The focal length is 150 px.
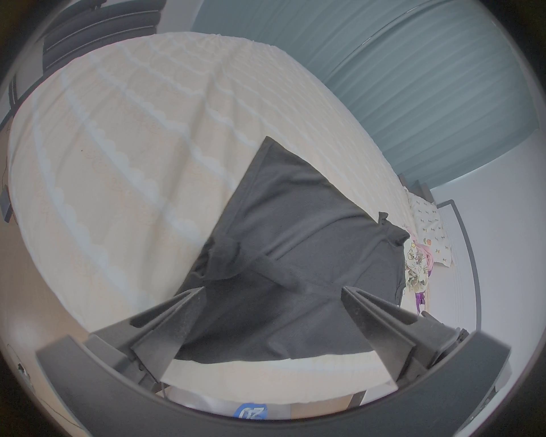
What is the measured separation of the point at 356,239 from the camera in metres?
0.30

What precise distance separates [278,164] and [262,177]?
0.04m

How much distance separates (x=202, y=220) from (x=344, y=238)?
25.1 cm

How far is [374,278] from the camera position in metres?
0.30

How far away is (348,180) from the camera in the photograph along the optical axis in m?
0.36

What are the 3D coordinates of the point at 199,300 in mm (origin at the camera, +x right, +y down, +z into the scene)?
(-47, 53, 82)

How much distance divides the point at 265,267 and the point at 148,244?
118 millimetres

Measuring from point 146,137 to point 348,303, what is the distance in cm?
24.9

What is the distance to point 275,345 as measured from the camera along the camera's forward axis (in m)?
0.13

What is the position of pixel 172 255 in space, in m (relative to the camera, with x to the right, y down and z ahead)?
(-0.091, 0.033, 0.116)

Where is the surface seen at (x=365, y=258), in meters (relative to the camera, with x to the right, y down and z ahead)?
(0.213, 0.091, 0.297)

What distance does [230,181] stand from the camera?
0.567 feet

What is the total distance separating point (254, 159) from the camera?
0.20 metres

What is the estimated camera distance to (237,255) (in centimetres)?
14.1

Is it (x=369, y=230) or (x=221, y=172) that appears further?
(x=369, y=230)

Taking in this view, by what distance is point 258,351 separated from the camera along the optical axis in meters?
0.12

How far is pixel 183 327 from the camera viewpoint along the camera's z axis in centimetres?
6.1

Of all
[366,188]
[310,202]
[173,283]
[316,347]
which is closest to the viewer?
[173,283]

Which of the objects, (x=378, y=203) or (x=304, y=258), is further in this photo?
(x=378, y=203)

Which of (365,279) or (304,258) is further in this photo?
(365,279)

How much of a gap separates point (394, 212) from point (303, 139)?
1.938ft

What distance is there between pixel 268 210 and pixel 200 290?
0.12 m

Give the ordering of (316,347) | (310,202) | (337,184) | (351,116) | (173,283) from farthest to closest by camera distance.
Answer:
(351,116), (337,184), (310,202), (316,347), (173,283)
